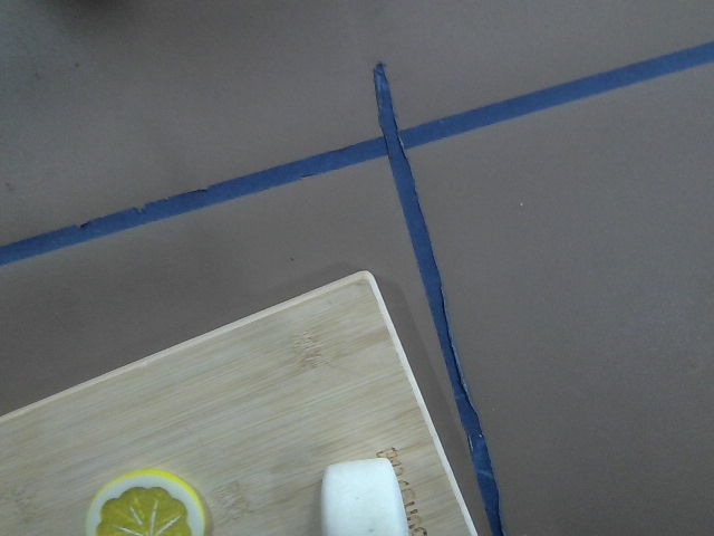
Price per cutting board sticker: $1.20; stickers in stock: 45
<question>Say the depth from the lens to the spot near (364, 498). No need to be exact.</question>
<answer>23 cm</answer>
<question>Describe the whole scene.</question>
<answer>A light wooden board lies on a brownish-grey surface marked with crossing strips of blue tape. On the board are a round lemon-slice-like item and a smooth white object, both cut off by the bottom edge of the photo.</answer>
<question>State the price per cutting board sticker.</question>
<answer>$1.20</answer>
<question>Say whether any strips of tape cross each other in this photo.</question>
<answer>Yes, two strips of tape cross each other.</answer>
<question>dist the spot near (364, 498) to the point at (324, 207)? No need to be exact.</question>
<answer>14 cm</answer>
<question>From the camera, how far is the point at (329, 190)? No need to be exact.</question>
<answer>27 cm</answer>
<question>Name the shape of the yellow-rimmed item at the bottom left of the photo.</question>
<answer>Round, like a disc</answer>
